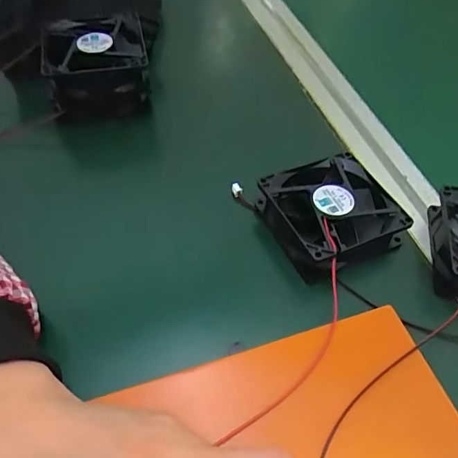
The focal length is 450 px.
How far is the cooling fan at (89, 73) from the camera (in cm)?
37.7
